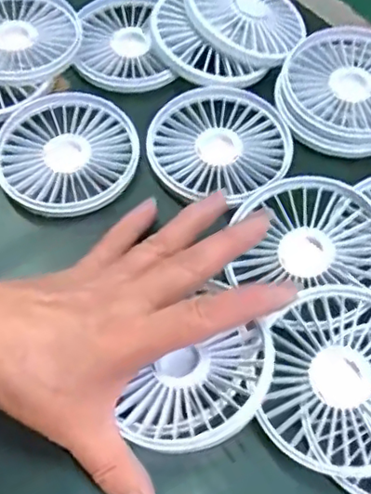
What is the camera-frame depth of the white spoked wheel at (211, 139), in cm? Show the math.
Opposite edges: (145, 147), (293, 147)
Physical size parallel to the image plane ≈ 9.4 cm
Apparent size = 293 - 145 = 148 px
Focal length ≈ 590 px
Distance from the camera = focal length * physical size / apparent size = 590 * 9.4 / 148 = 37.5 cm
